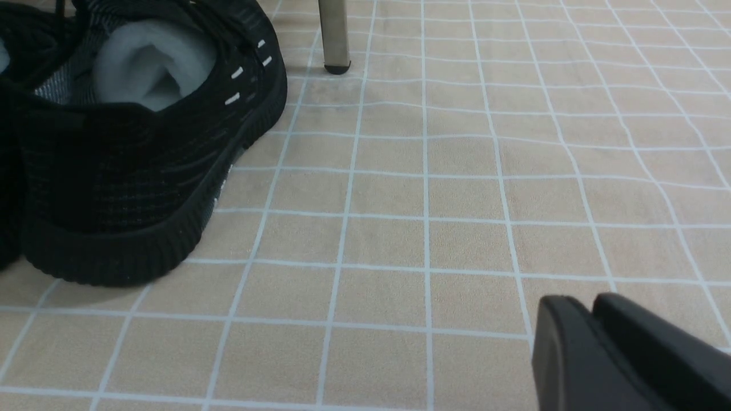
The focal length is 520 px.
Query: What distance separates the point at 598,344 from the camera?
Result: approximately 3.6 inches
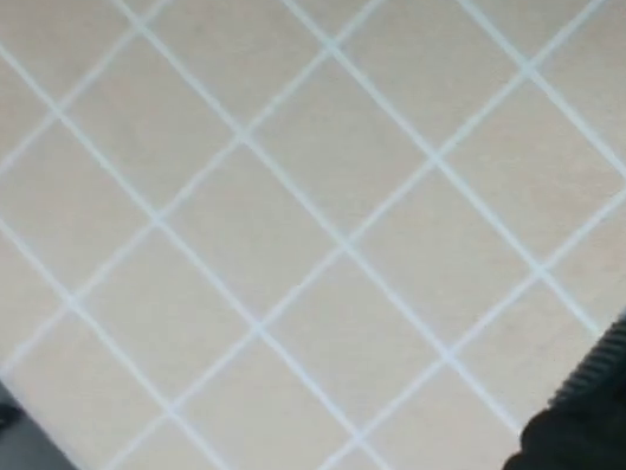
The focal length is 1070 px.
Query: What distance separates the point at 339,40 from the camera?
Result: approximately 13.5 inches
